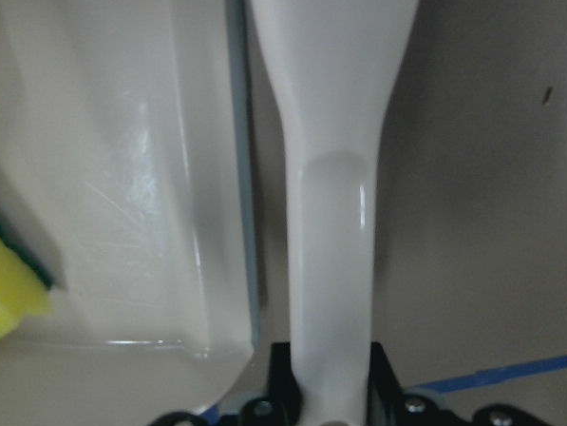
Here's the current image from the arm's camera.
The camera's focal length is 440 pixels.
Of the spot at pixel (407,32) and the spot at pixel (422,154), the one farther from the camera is the spot at pixel (422,154).
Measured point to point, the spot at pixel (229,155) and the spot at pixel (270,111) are 22 mm apart.
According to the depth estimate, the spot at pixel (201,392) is 202 mm from the camera.
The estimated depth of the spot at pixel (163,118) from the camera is 154 mm.
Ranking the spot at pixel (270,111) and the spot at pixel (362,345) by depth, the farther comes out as the spot at pixel (270,111).
